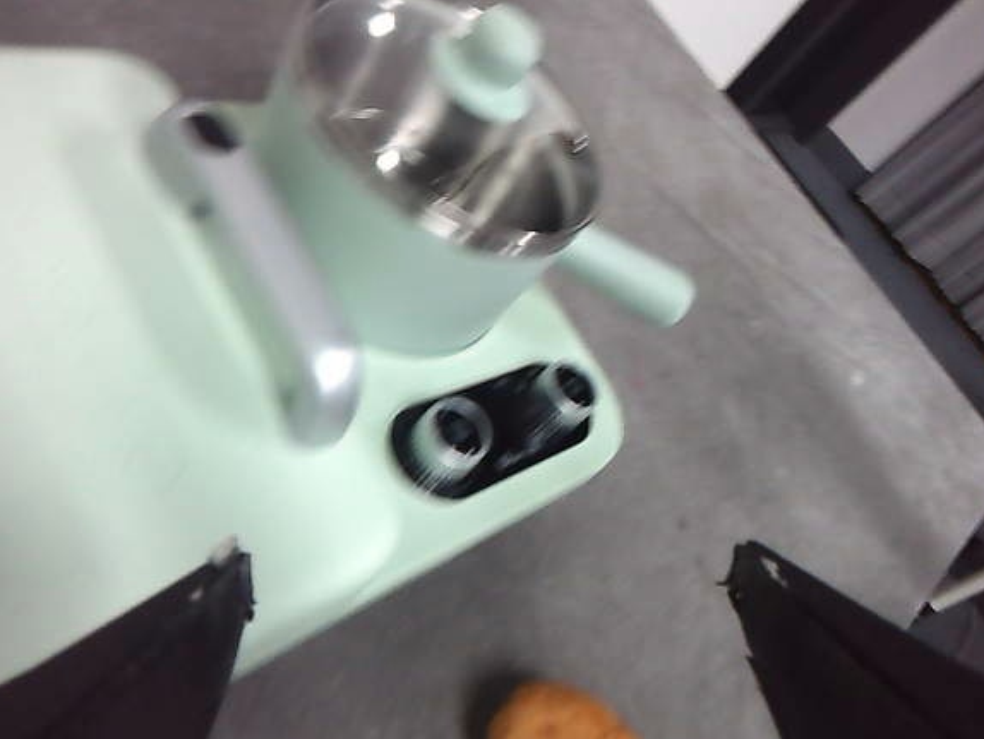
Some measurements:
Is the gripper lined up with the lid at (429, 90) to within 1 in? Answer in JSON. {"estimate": false}
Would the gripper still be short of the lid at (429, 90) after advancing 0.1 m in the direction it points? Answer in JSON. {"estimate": true}
